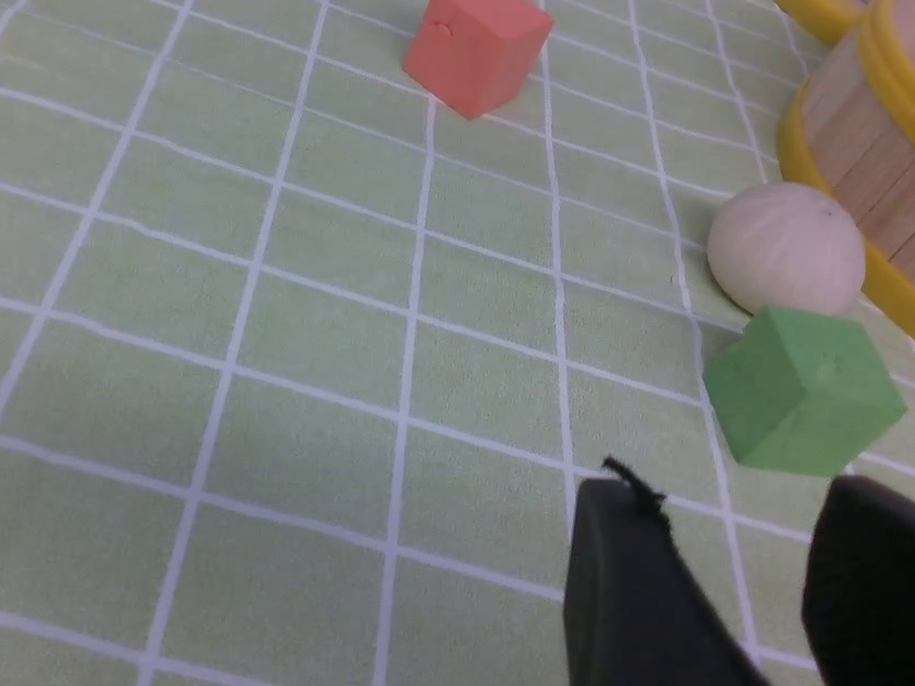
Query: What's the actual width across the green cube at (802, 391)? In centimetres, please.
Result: 5.3 cm
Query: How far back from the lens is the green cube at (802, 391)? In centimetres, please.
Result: It's about 26.9 cm away.
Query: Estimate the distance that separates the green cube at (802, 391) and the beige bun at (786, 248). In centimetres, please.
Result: 6.9 cm or so.
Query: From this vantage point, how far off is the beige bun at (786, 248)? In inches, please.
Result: Looks like 12.6 in.
